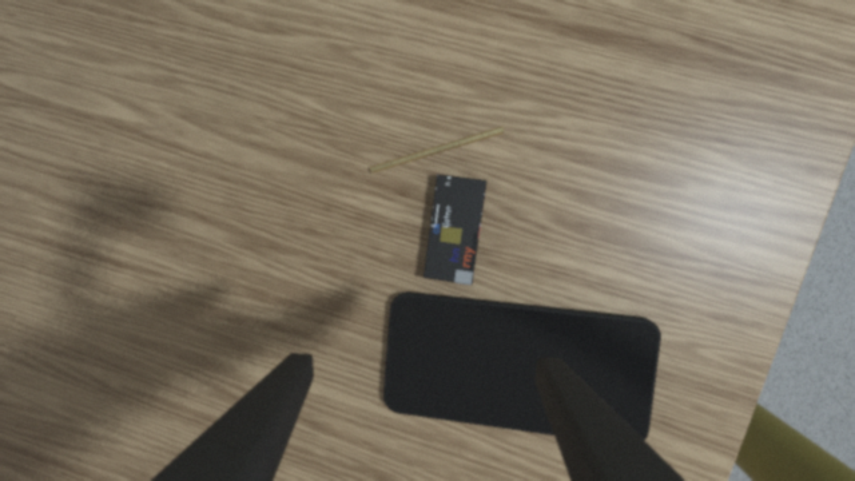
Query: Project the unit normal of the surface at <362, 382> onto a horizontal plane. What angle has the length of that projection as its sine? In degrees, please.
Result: 0 deg
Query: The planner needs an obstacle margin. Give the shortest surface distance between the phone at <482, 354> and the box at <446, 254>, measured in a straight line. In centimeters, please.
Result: 1 centimetre
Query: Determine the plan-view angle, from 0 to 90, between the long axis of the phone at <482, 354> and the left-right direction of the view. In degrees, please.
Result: 5 deg
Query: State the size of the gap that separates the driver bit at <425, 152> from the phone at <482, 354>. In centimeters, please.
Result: 8 centimetres
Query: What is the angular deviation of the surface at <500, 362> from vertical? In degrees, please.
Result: 90 deg
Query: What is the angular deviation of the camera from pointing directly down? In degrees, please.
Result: 8 deg
